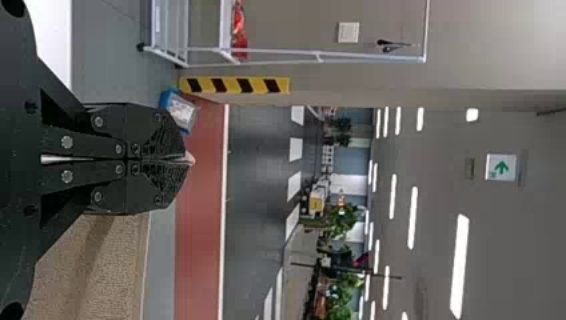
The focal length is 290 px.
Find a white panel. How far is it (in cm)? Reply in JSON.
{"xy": [509, 158], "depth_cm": 245.1}
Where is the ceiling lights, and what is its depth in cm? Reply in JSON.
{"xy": [461, 266], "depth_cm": 348.3}
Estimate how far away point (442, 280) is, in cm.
417.6
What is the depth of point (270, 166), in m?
4.925
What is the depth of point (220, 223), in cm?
298.0
